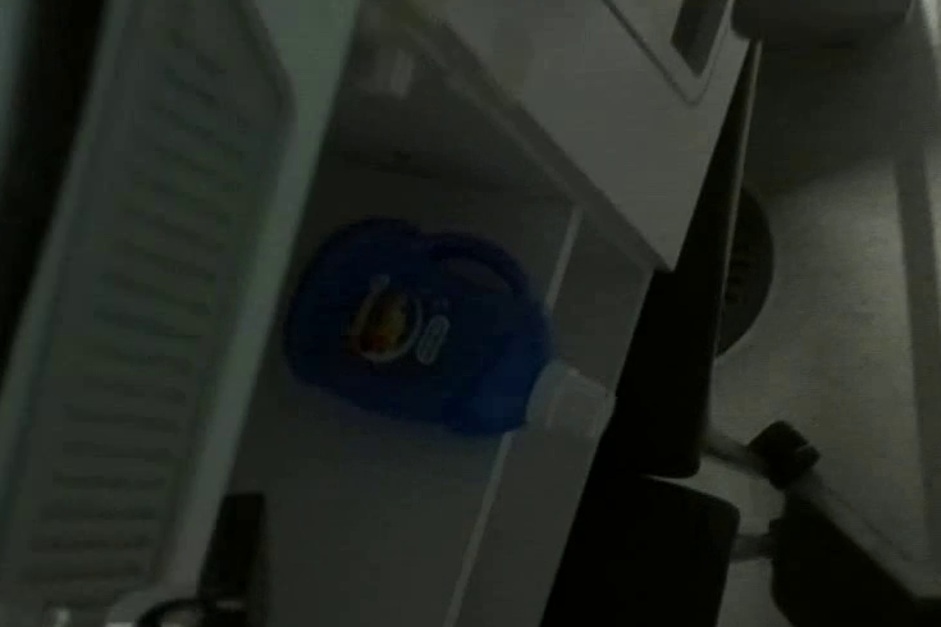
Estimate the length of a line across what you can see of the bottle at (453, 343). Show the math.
Real size: about 7.1 cm
Endpoints: (435, 423), (479, 239)
Size in pixels = sqrt((479 - 435)^2 + (423 - 239)^2) = 189 px
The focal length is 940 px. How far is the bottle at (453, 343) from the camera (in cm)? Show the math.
Depth = focal length * real size / size in pixels = 940 * 7.1 / 189 = 35.3 cm
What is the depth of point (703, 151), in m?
0.434
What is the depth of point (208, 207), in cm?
17.5
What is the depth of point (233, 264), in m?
0.186
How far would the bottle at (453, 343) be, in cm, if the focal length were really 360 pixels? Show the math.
Depth = focal length * real size / size in pixels = 360 * 7.1 / 189 = 13.5 cm
